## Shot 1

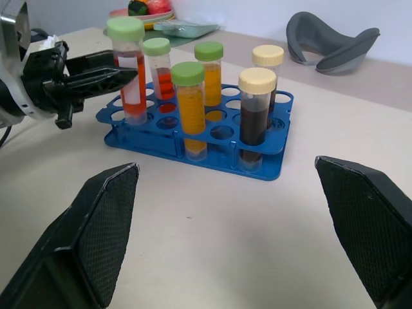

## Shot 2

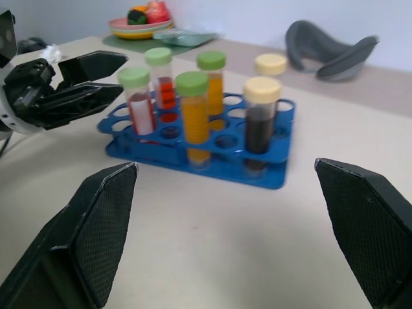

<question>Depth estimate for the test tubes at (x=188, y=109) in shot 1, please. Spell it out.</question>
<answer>Twenty-eight centimetres.</answer>
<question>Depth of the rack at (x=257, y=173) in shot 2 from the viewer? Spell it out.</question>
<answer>Twenty-nine centimetres.</answer>
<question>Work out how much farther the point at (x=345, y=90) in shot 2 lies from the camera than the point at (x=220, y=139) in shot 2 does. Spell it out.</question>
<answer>Sixteen centimetres.</answer>
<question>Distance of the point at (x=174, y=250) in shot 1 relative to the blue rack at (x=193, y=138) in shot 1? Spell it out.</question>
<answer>Twelve centimetres.</answer>
